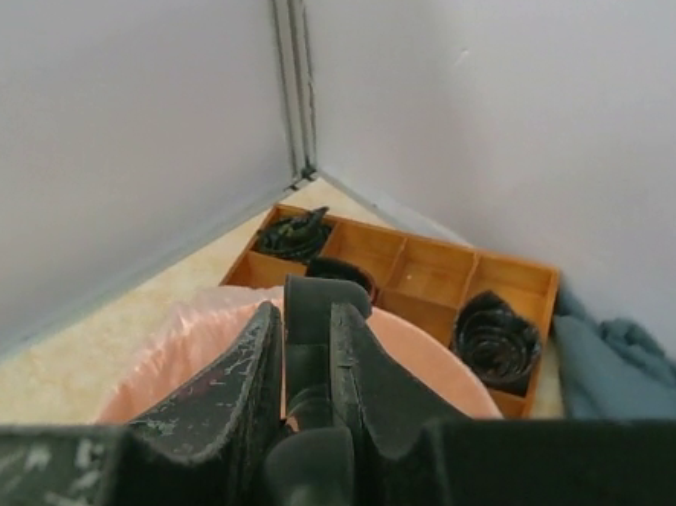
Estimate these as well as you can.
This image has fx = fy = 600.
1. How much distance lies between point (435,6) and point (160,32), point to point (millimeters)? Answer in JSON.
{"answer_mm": 301}
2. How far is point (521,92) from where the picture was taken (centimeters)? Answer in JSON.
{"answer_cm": 56.0}
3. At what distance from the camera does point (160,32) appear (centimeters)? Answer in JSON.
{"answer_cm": 65.2}
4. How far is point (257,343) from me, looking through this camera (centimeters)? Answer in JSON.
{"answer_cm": 11.4}
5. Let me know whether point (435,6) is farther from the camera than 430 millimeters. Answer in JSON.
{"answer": true}
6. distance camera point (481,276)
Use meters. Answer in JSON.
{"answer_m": 0.671}
